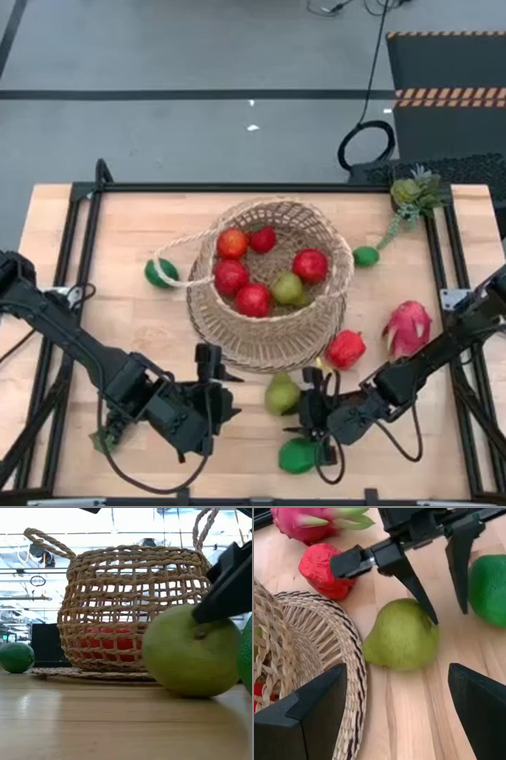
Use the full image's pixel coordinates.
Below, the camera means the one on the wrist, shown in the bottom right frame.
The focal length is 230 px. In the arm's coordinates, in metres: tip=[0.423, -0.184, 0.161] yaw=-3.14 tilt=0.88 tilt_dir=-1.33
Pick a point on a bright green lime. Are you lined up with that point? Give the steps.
Bright green lime: pixel (503, 591)
Where the gripper would land if it went straight down: (427, 722)
Offset right in the picture ≈ 0.090 m
Offset up in the picture ≈ 0.109 m
Picture right, in the arm's axes = (cos(yaw), sin(yaw)) = (cos(-3.14), sin(-3.14)) = (-1.000, -0.002)
Picture up, in the arm's axes = (-sin(yaw), cos(yaw)) = (0.002, -1.000)
Move = offset right × picture right + offset up × picture up = 0.090 × (-1.000, -0.002) + 0.109 × (0.002, -1.000) = (-0.090, -0.109) m
Target = tip + move = (0.423, -0.184) + (-0.090, -0.109) = (0.333, -0.293) m
Distance to move = √((-0.090)² + (-0.109)²) = 0.141 m
Lined up (within 0.02 m)? 0.141 ≥ 0.02, so no
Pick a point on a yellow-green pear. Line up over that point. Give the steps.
Yellow-green pear: pixel (401, 637)
Where the gripper would land if it went straight down: (427, 722)
Offset right in the picture ≈ -0.013 m
Offset up in the picture ≈ 0.072 m
Picture right, in the arm's axes = (cos(yaw), sin(yaw)) = (cos(-3.14), sin(-3.14)) = (-1.000, -0.002)
Picture up, in the arm's axes = (-sin(yaw), cos(yaw)) = (0.002, -1.000)
Move = offset right × picture right + offset up × picture up = -0.013 × (-1.000, -0.002) + 0.072 × (0.002, -1.000) = (0.013, -0.072) m
Target = tip + move = (0.423, -0.184) + (0.013, -0.072) = (0.436, -0.256) m
Distance to move = √(0.013² + (-0.072)²) = 0.073 m
Lined up before moving (within 0.02 m)? 0.073 ≥ 0.02, so no
